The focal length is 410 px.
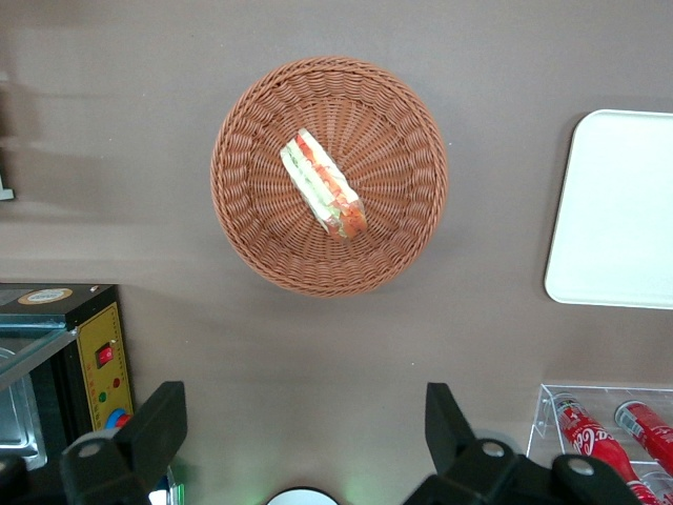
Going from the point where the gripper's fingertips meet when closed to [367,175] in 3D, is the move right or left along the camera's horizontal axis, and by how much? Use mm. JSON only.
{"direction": "right", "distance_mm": 50}

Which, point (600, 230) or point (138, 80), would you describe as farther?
point (600, 230)

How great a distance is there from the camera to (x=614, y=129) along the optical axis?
53.3cm

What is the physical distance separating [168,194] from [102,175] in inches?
3.73

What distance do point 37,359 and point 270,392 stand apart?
0.322 meters

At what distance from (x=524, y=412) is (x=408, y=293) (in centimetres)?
28.2

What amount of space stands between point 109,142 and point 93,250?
160 mm

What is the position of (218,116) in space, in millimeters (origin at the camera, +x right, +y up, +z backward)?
(-161, 189, -541)

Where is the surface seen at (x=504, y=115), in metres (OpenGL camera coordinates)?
(0.217, 0.188, -0.533)

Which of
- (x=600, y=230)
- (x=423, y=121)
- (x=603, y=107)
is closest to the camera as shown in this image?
(x=423, y=121)

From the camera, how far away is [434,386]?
14.1 cm

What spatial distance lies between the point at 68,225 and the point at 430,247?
0.522m

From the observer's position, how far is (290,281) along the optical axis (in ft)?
1.771

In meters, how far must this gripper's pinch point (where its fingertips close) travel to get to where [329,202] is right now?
0.297

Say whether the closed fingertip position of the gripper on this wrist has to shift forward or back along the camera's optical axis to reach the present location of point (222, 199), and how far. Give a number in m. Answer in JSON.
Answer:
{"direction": "forward", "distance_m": 0.349}

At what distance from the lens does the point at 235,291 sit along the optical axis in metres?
0.607

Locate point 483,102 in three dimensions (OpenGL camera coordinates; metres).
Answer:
(0.187, 0.203, -0.530)

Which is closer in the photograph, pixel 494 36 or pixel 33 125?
pixel 494 36

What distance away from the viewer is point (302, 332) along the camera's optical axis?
0.623m

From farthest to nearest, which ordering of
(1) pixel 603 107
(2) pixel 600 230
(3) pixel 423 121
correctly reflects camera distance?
(2) pixel 600 230
(1) pixel 603 107
(3) pixel 423 121

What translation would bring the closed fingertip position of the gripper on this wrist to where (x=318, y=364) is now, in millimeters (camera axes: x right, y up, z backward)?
(-21, -114, -473)

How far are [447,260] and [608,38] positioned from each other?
1.117 feet

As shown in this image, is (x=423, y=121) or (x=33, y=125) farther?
(x=33, y=125)

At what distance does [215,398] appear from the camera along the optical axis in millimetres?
657

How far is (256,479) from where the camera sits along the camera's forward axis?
698 millimetres

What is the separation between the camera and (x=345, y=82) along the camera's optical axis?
497mm

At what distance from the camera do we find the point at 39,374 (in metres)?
0.493
